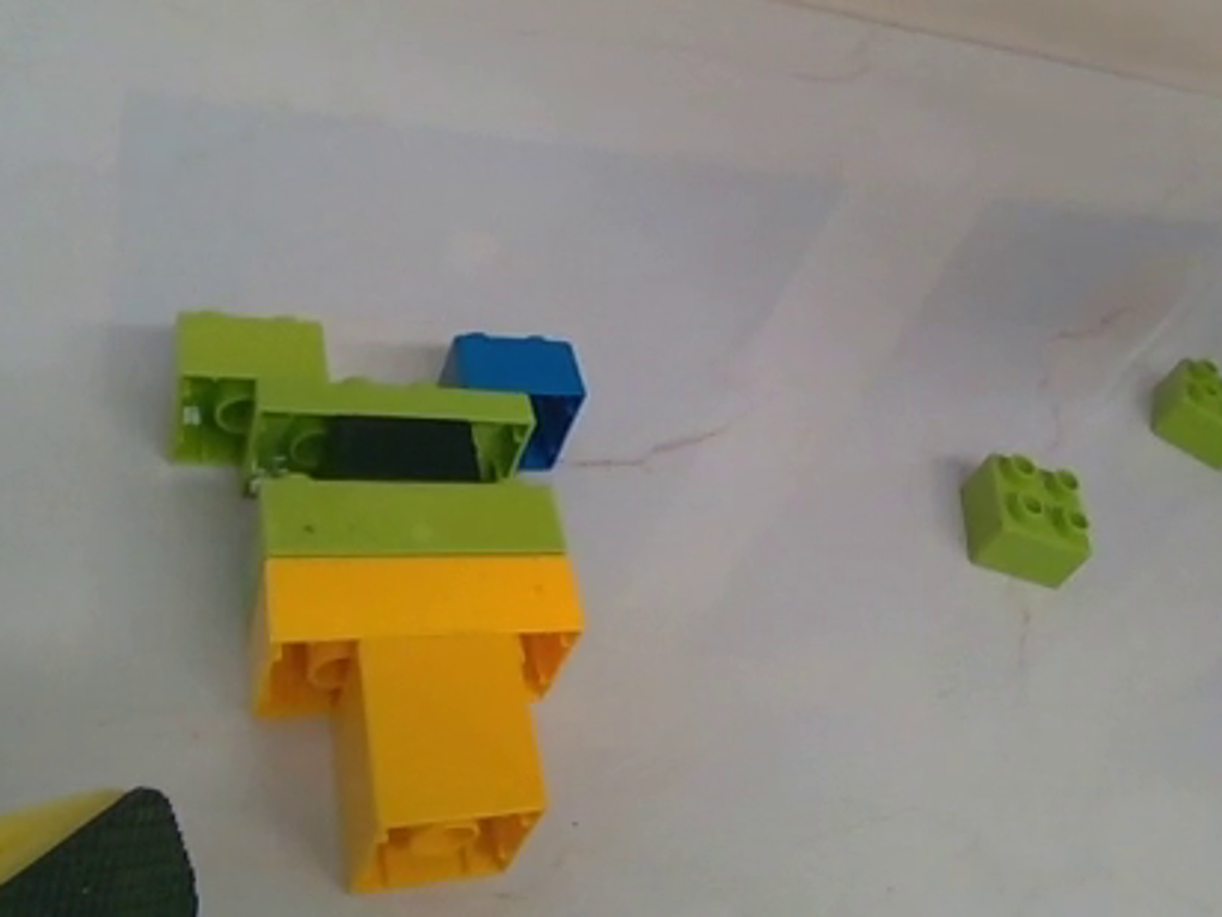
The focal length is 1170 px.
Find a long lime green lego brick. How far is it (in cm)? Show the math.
Pixel: (306, 520)
Opposite edges: (262, 516), (556, 516)
Size in the image = 556 - 262 = 294 px
True size ≈ 6.1 cm
Distance = focal length · true size / size in the image = 1170 · 6.1 / 294 = 24.3 cm
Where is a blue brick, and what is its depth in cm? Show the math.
Pixel: (532, 366)
Opposite edges: (479, 333), (568, 429)
Size in the image = √((568 - 479)² + (429 - 333)²) = 131 px
True size ≈ 3.3 cm
Distance = focal length · true size / size in the image = 1170 · 3.3 / 131 = 29.5 cm
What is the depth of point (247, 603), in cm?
25.2
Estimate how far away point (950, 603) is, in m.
0.34
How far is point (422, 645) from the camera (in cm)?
22.8
